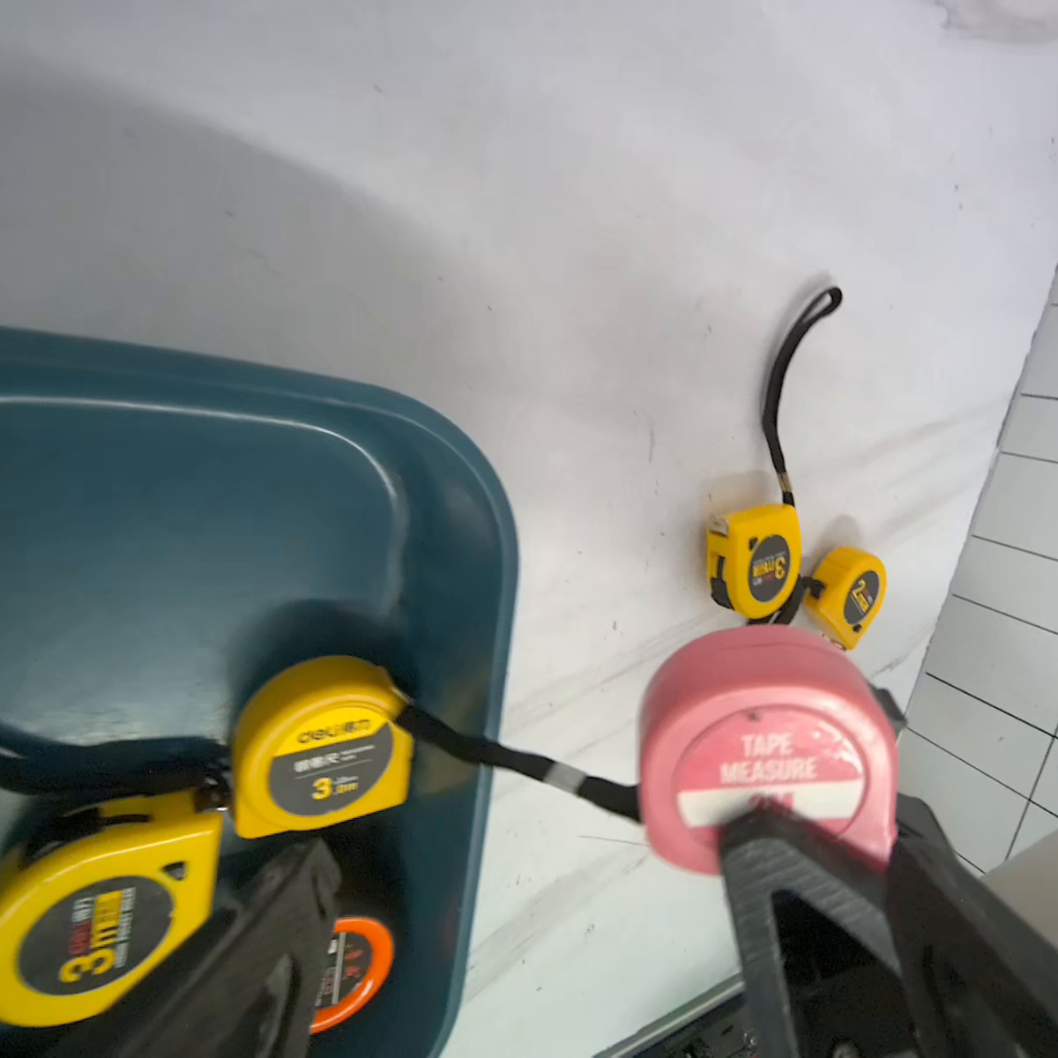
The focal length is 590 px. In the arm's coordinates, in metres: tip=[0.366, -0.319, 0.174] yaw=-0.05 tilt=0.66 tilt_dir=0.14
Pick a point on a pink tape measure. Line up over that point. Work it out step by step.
Pink tape measure: at (760, 711)
Going straight down, the gripper lands at: (323, 561)
Error right in the image ≈ 0.050 m
Error up in the image ≈ 0.002 m
Image right, in the arm's axes = (cos(yaw), sin(yaw)) = (cos(-0.05), sin(-0.05)) = (0.999, -0.050)
Image up, in the arm's axes = (-sin(yaw), cos(yaw)) = (0.050, 0.999)
Move = error right · image right + error up · image up = 0.050 · (0.999, -0.050) + 0.002 · (0.050, 0.999) = (0.050, -0.001) m
Goal = tip + move = (0.366, -0.319) + (0.050, -0.001) = (0.416, -0.320) m
Distance to move = √(0.050² + (-0.001)²) = 0.050 m
Lined up already (within 0.02 m)? 0.050 ≥ 0.02, so no
